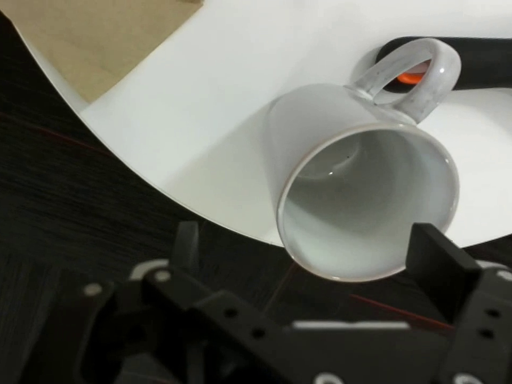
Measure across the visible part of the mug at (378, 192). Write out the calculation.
Actual span ≈ 12.4 cm
Edges: (355, 81), (395, 272)
Span in pixels = √((395 - 355)² + (272 - 81)²) = 195 px
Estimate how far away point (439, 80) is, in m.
0.189
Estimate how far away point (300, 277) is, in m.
1.283
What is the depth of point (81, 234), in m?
1.177
